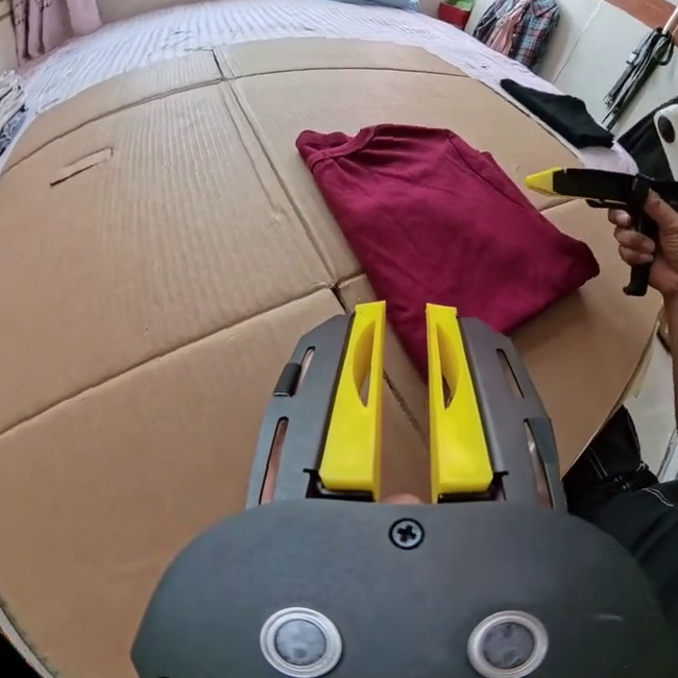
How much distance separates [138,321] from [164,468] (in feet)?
0.489

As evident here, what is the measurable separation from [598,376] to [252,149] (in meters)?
0.631

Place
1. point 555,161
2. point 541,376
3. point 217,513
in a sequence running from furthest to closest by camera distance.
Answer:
point 555,161 → point 541,376 → point 217,513

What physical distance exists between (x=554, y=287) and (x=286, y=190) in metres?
0.386

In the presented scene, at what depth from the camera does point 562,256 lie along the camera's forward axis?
322 mm

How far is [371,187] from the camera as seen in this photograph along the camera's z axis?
0.355m

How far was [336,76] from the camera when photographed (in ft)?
1.821

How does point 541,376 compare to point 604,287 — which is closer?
point 541,376

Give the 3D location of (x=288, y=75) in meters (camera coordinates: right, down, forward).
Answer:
(-0.158, -0.622, 0.536)

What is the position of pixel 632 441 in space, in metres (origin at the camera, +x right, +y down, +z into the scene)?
(0.485, 0.199, 0.321)

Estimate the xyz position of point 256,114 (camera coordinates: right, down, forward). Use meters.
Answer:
(-0.176, -0.406, 0.445)

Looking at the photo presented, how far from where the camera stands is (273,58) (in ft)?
1.922

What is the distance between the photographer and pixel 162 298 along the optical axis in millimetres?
293

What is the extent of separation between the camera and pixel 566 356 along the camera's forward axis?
0.322 metres

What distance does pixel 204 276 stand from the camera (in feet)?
1.009

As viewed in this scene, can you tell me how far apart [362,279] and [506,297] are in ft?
0.579

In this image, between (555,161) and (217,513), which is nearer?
(217,513)

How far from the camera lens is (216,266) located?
314 mm

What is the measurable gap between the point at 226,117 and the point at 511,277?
0.561m

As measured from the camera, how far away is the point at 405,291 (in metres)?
0.307

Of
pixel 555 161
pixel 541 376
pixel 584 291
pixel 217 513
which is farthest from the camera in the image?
pixel 555 161

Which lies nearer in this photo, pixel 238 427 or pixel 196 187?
pixel 238 427

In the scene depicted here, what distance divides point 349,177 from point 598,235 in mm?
530
